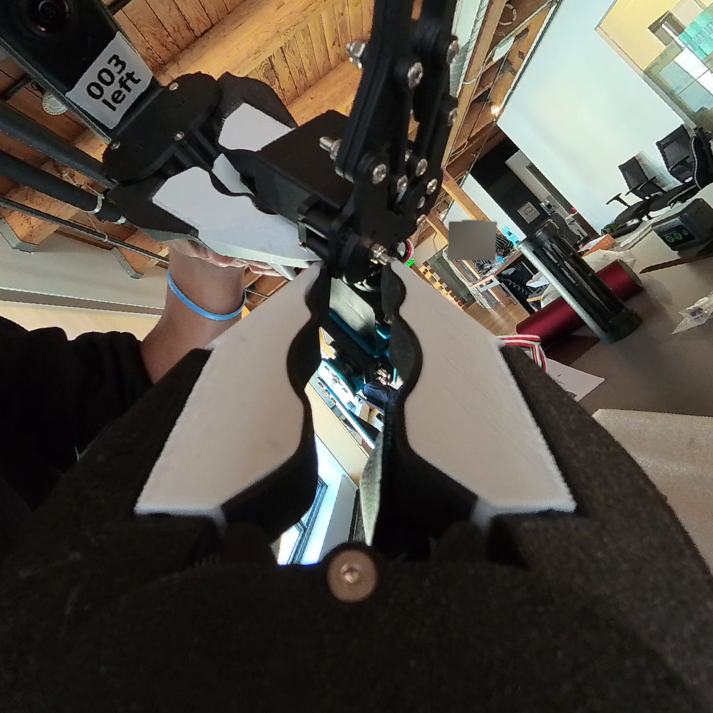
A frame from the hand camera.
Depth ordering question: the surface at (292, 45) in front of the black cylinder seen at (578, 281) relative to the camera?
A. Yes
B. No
B

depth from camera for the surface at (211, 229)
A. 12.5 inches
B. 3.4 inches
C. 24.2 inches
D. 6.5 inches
D

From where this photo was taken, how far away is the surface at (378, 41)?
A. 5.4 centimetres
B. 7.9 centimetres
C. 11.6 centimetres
B

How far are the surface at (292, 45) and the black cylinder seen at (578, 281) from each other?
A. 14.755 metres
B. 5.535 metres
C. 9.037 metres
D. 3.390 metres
D

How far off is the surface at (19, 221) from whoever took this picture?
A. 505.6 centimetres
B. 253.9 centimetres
B

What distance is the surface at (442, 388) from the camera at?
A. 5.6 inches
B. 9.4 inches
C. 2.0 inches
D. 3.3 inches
D

